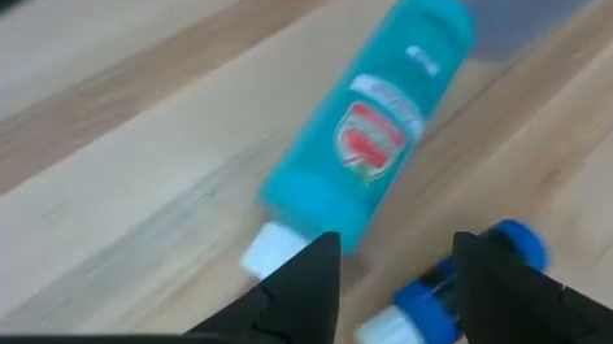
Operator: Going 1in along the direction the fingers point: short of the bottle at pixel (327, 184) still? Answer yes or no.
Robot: yes
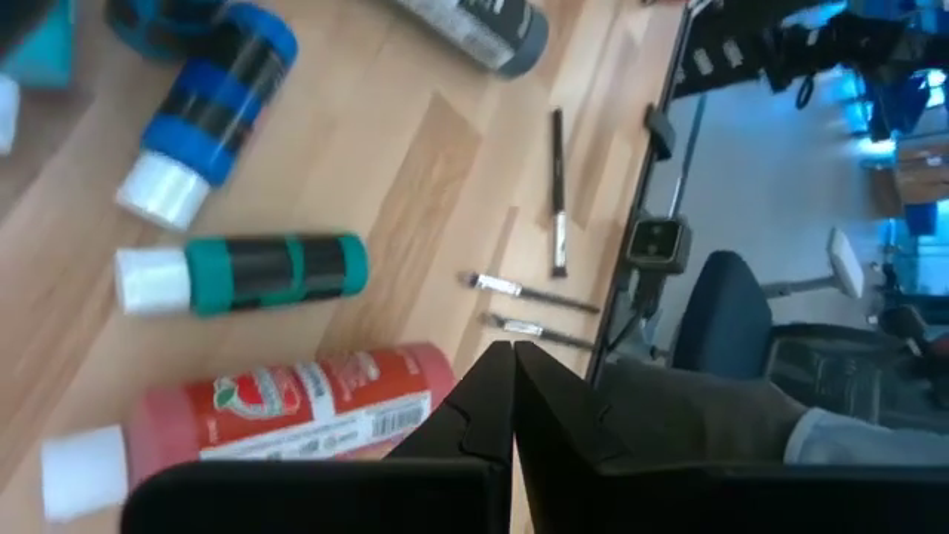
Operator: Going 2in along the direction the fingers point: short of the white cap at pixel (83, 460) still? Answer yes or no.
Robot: no
